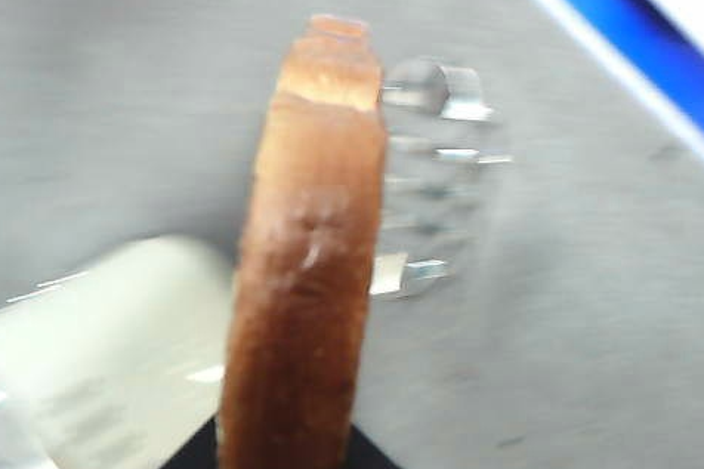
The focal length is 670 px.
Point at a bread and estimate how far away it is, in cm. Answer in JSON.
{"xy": [306, 249], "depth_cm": 7.7}
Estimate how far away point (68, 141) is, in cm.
38.8
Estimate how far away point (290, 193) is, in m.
0.078
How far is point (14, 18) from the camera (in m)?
0.369
